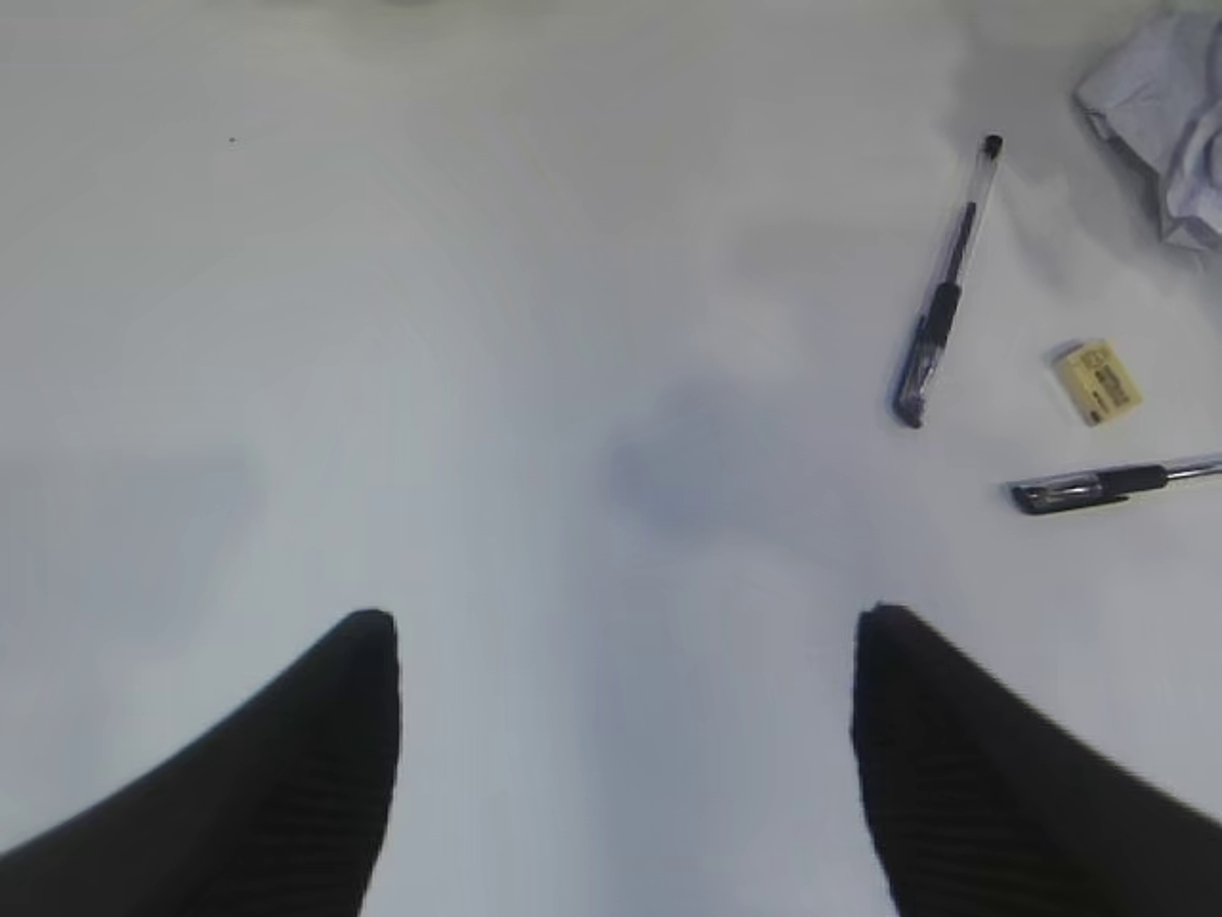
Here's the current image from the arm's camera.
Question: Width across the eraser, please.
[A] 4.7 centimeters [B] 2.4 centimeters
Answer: B

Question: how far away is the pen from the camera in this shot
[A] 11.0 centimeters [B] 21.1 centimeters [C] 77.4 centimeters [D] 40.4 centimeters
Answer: D

